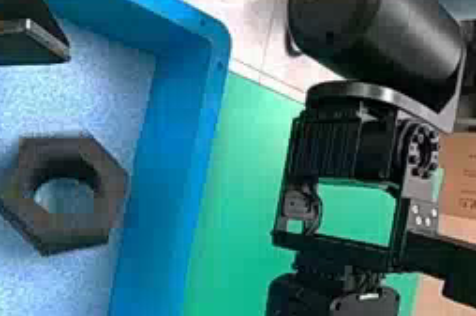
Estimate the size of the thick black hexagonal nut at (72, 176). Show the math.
Real size ≈ 9.8 cm
Edges: (37, 247), (92, 137)
Size in the image = √((92 − 37)² + (247 − 137)²) = 123 px
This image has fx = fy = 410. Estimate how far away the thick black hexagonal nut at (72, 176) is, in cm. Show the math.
Distance = focal length × real size / size in the image = 410 × 9.8 / 123 = 32.7 cm
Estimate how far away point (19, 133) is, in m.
0.332
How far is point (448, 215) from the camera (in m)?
2.253
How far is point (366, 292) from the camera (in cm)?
28.2
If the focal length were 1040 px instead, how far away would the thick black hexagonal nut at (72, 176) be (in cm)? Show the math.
Distance = focal length × real size / size in the image = 1040 × 9.8 / 123 = 82.9 cm
